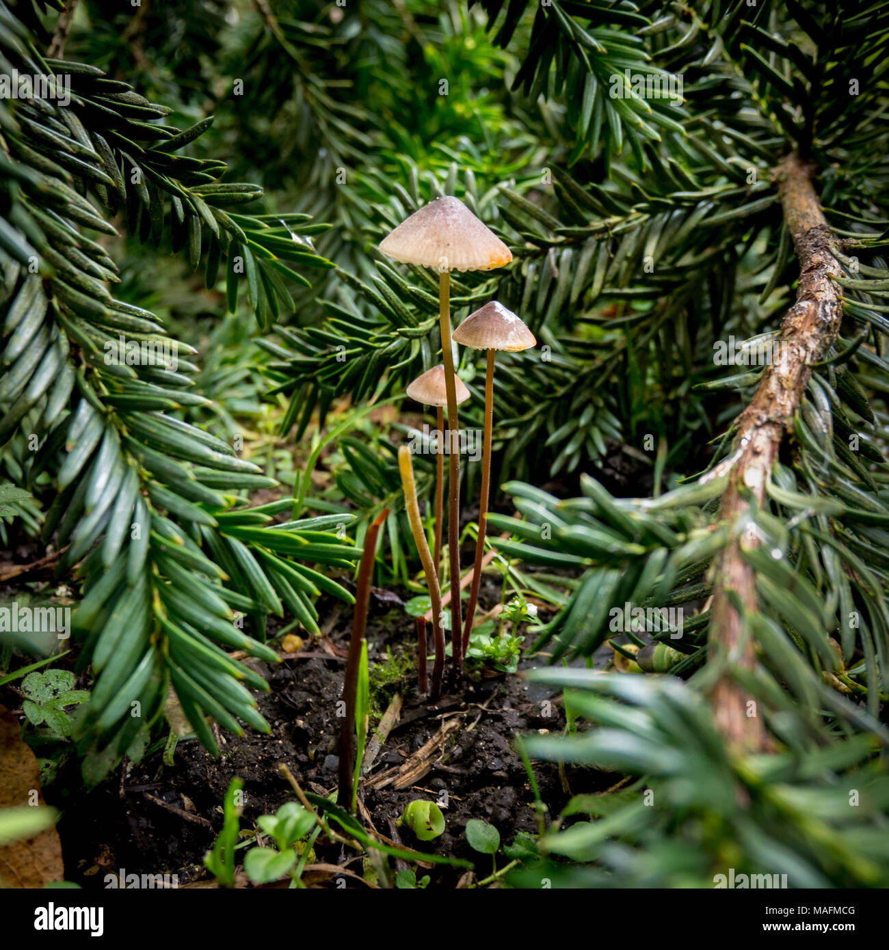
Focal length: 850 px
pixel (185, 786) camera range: 0.143 meters
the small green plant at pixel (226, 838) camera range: 0.116 meters
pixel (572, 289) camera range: 0.176 meters
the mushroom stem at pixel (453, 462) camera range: 0.146 meters
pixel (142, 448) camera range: 0.110 meters
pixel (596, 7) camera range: 0.155 meters
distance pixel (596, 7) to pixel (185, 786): 0.155 meters
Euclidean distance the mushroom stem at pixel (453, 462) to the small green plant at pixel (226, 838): 0.067 meters
